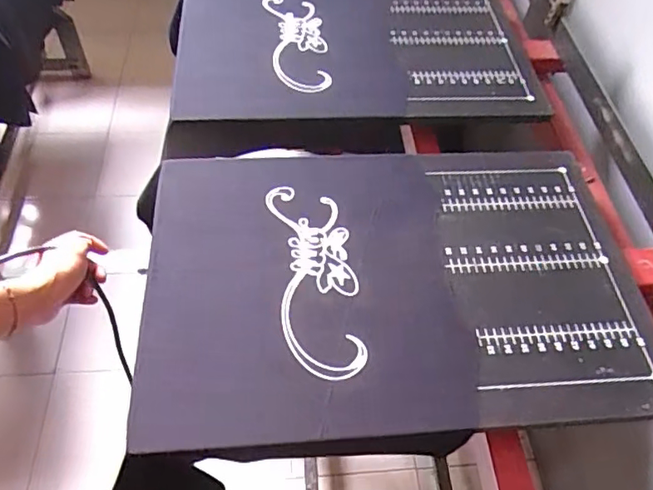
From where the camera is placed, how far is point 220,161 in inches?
31.05

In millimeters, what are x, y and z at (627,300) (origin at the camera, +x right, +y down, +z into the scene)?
(373, 69, 678)

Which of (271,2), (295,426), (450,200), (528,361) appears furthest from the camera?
(271,2)

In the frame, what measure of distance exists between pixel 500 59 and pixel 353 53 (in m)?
0.269

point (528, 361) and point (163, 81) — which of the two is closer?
point (528, 361)

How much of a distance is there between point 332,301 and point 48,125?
194.4cm

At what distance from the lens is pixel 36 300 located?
601 mm

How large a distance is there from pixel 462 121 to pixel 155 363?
23.69 inches

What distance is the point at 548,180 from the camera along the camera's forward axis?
0.794 m

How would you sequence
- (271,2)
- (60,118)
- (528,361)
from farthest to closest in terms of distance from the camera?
(60,118) → (271,2) → (528,361)

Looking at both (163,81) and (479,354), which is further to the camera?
(163,81)

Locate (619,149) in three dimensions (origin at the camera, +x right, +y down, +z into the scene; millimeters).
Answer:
(448, -146, 835)

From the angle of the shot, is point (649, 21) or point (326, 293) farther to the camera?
point (649, 21)

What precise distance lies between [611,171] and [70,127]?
1954 mm

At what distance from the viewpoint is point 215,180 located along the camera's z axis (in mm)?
777

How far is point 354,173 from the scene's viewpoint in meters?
0.772

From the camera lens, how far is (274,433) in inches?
21.94

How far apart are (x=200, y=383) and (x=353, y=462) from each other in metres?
0.907

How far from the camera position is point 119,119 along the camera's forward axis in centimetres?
220.1

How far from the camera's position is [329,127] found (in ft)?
2.897

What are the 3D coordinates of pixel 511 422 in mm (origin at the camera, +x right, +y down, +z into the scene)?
(195, 188, 583)

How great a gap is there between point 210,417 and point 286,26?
753 mm

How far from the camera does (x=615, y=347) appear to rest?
25.03 inches
